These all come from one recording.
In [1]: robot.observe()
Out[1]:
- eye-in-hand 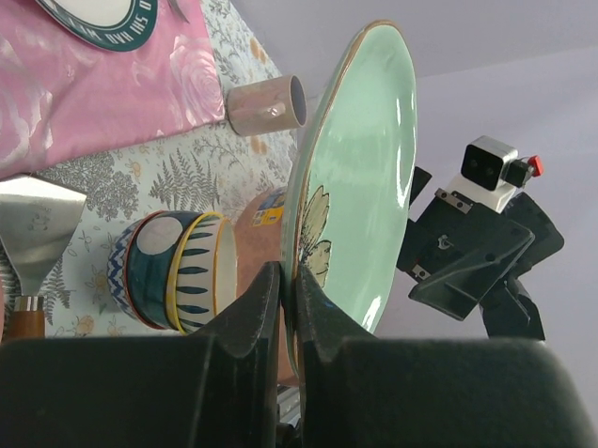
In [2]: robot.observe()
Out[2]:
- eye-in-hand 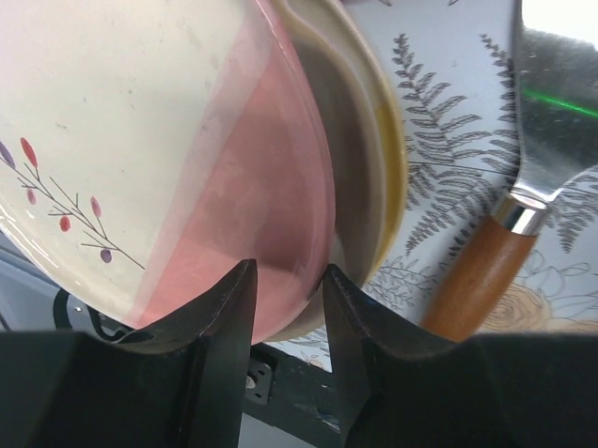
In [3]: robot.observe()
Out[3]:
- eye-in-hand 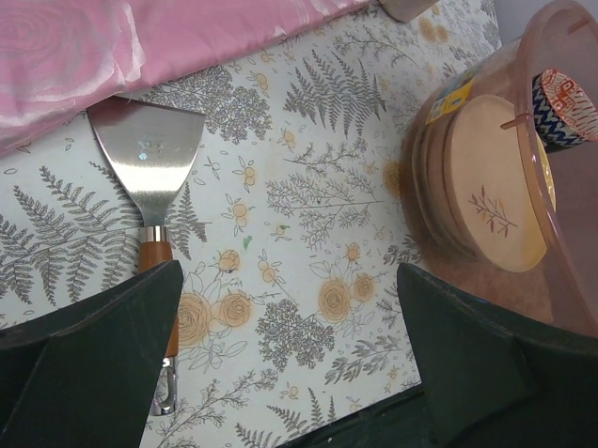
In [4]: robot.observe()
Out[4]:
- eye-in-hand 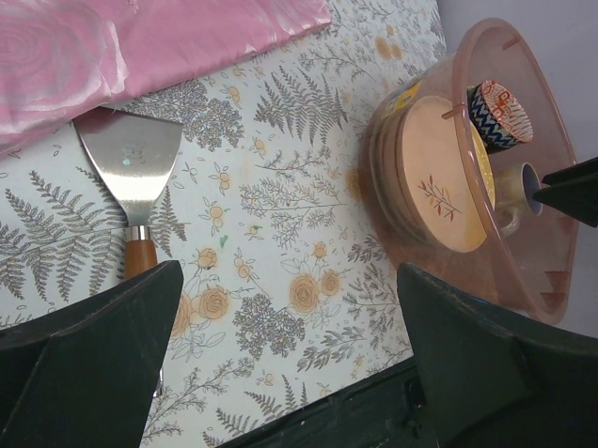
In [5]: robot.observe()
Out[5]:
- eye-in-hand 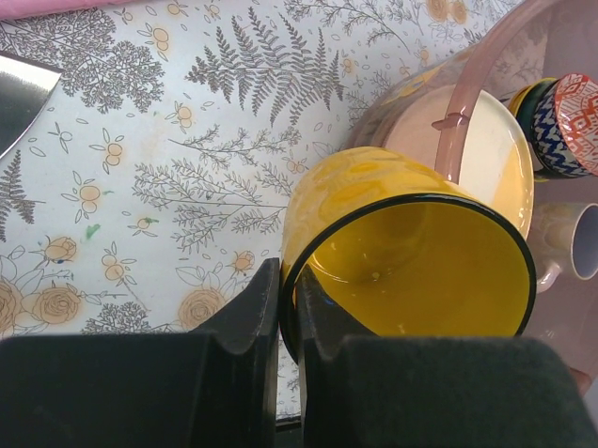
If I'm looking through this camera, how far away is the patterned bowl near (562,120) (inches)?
14.8
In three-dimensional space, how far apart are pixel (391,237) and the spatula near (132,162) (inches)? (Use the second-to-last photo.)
13.1
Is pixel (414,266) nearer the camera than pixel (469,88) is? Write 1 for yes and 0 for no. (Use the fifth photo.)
1
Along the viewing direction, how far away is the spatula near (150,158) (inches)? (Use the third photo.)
10.7
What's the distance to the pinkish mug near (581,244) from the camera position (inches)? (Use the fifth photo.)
16.2
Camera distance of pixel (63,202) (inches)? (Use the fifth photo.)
9.9
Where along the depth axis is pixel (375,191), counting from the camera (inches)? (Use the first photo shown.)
8.4
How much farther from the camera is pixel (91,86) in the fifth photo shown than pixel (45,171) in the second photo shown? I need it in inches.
1.7
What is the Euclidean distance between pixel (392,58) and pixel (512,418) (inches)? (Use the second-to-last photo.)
24.8
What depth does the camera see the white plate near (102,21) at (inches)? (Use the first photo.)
14.3
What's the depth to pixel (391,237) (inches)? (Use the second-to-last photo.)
19.5
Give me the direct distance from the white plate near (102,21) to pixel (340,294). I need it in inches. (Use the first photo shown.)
14.3
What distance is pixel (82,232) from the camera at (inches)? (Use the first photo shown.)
13.2
